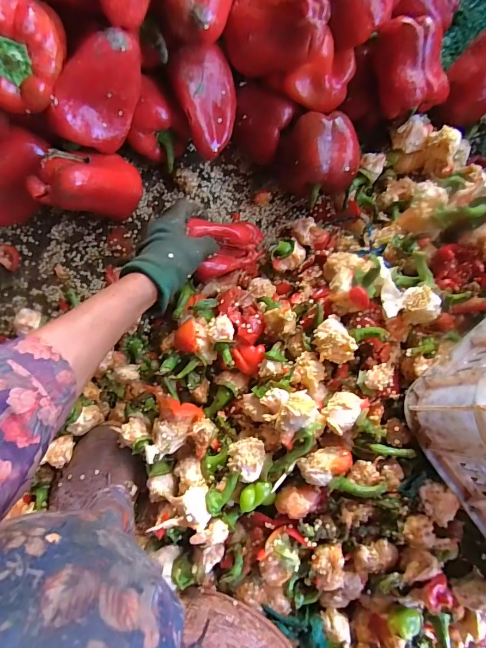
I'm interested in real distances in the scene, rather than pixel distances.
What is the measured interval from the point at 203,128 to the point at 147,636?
418mm

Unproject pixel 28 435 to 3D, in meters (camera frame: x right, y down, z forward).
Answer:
(-0.144, 0.075, 0.247)

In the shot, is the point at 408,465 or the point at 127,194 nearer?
the point at 408,465

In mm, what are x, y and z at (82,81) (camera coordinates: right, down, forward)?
(-149, -225, 343)

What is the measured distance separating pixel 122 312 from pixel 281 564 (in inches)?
11.63

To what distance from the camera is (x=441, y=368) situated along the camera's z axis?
394 mm

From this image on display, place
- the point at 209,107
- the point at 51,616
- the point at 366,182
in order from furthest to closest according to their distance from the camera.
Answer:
1. the point at 366,182
2. the point at 209,107
3. the point at 51,616

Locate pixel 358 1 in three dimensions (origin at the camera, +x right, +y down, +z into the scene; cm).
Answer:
(10.7, -29.7, 34.0)

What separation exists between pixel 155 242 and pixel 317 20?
25.4 centimetres

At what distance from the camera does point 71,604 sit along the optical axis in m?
0.117

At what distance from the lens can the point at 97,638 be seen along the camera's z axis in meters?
0.111

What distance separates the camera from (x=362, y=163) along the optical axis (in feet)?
1.449

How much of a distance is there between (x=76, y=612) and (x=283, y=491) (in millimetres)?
295

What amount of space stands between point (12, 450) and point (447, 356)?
408mm

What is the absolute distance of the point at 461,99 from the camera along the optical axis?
0.410 meters

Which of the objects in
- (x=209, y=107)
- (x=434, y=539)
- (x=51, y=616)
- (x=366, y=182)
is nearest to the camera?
(x=51, y=616)

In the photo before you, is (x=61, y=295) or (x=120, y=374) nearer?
(x=120, y=374)

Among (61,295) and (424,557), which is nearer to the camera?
(424,557)

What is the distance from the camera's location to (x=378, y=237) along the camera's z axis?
0.441 m

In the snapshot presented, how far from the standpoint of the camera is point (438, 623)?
1.183 feet

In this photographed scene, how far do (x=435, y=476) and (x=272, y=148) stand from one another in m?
0.403

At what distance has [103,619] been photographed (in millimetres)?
116

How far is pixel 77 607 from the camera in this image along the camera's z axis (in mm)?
117
